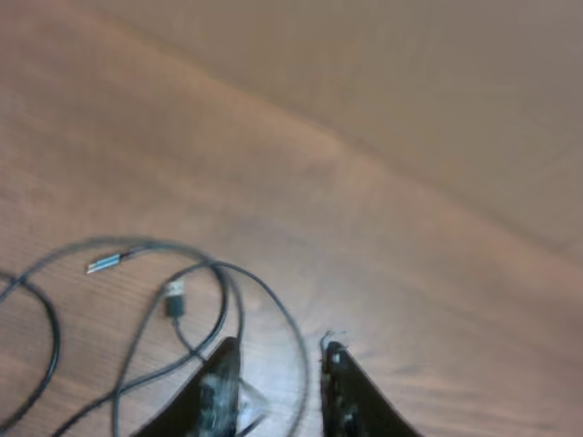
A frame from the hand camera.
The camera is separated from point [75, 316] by 13 in.
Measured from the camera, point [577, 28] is 14 in away.
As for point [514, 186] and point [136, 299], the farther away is point [514, 186].
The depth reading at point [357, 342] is 16 in.
